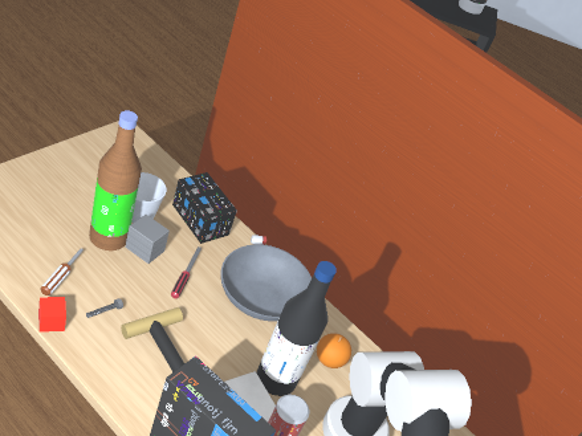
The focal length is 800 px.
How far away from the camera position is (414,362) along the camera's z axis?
1267 millimetres

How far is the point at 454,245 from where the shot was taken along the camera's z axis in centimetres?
172.4

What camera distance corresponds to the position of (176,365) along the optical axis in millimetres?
1366

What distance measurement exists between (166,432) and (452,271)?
0.80 metres

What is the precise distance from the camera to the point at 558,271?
61.93 inches

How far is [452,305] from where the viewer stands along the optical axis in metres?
1.79

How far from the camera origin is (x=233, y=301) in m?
1.47

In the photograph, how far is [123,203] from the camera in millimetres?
1457

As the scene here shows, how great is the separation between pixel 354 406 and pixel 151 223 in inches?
20.64

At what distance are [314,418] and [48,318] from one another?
490 millimetres

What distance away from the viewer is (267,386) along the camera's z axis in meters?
1.40

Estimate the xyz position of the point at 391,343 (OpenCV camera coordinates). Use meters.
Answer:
(0.247, 0.309, 1.968)

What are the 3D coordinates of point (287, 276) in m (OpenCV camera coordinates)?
(-0.008, 0.116, 1.595)

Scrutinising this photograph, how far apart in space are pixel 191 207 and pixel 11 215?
0.35 meters

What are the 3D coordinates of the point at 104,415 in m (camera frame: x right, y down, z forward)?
(-0.307, 0.325, 1.305)

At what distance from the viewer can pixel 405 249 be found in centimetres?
182.4
